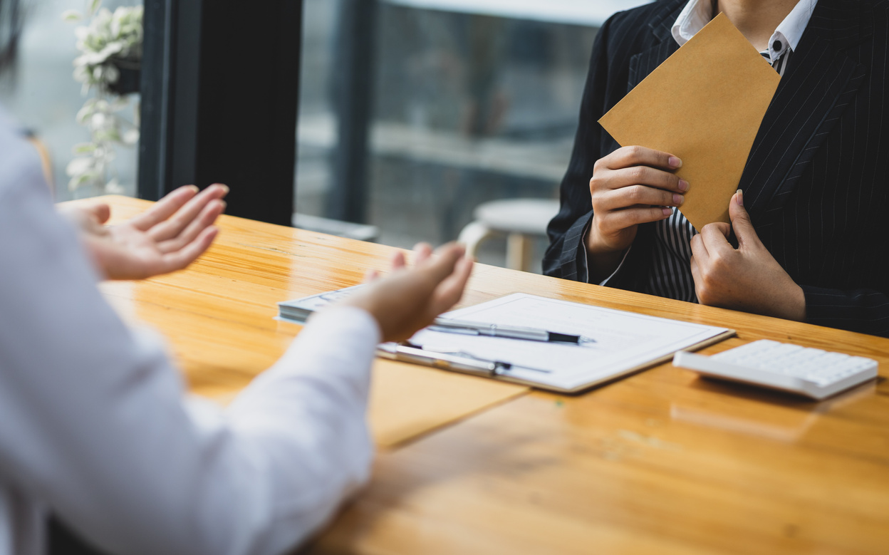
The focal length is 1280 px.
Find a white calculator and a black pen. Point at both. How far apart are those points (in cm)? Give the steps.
White calculator: at (783, 367), depth ~ 92.1 cm
Black pen: at (506, 332), depth ~ 97.6 cm
Difference in the image plane ~ 19.8 cm
Depth difference = 97.6 - 92.1 = 5.5 cm
Total distance = sqrt(difference in the image plane**2 + depth difference**2) = sqrt(19.8**2 + 5.5**2) = 20.5 cm
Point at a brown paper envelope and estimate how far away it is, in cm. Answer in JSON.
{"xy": [701, 115], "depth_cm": 116.0}
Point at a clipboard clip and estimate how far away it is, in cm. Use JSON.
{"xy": [446, 360], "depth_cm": 90.0}
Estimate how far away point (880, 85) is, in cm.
128.0
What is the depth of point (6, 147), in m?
0.60
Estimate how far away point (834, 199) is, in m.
1.28
